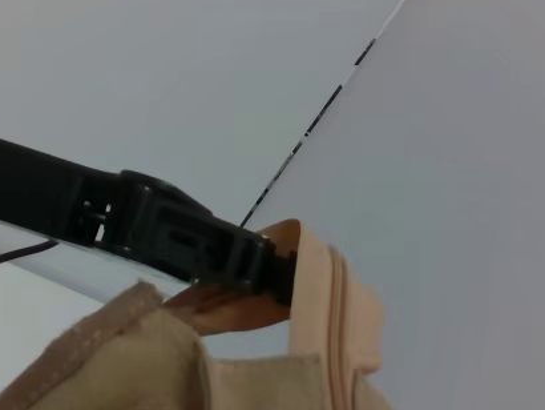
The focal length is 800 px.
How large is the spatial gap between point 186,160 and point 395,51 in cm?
23.4

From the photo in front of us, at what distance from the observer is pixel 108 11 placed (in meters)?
0.710

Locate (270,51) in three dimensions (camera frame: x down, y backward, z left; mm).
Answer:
(-149, -782, 2)

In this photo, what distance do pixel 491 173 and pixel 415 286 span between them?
110mm

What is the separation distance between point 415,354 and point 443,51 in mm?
293

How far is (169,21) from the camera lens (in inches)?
28.91

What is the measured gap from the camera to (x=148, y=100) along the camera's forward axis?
0.760 m

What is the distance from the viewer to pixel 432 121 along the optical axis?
0.735 m

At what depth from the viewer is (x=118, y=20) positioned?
717 mm

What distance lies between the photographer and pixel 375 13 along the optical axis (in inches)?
31.73

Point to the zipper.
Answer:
(340, 341)

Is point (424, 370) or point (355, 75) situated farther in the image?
point (355, 75)

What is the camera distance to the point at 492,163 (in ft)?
2.188

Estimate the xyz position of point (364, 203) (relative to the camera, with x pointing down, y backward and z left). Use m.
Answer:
(-0.002, -0.755, -0.086)

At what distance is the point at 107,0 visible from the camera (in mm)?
705

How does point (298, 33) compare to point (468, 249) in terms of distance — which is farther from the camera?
point (298, 33)

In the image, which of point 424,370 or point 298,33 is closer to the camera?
point 424,370

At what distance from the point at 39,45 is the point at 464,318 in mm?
424
